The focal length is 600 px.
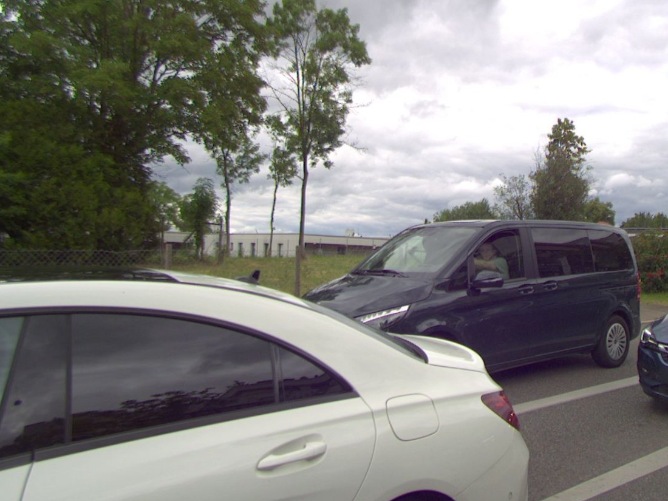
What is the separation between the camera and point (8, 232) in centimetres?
2331

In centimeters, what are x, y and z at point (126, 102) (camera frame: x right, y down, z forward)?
(-765, -533, 2404)

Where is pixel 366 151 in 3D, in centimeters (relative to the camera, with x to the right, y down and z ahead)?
(194, -542, 3440)

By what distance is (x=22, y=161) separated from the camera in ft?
72.1

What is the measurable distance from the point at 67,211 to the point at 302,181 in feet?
44.1

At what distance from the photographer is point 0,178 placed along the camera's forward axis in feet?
70.0

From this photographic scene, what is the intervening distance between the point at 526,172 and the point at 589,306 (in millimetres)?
53979

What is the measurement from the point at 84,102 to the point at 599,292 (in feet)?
67.5

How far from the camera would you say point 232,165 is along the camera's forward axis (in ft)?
135

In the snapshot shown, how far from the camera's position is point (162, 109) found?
24.1 meters

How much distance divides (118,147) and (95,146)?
36.6 inches

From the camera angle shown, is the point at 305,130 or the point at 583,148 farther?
the point at 583,148

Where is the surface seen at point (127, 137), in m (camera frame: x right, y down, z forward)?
(-8.22, -4.42, 26.08)

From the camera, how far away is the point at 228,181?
40.9 metres

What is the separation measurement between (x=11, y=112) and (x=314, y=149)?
14135 millimetres

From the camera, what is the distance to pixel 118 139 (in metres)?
26.2

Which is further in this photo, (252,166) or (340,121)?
(252,166)

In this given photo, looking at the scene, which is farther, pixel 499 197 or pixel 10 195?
pixel 499 197

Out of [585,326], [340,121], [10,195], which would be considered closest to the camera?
[585,326]

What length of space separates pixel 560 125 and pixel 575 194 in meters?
9.41

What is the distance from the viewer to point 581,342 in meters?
7.01

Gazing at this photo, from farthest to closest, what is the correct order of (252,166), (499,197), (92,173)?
(499,197), (252,166), (92,173)

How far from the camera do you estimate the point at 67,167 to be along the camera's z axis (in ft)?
76.5
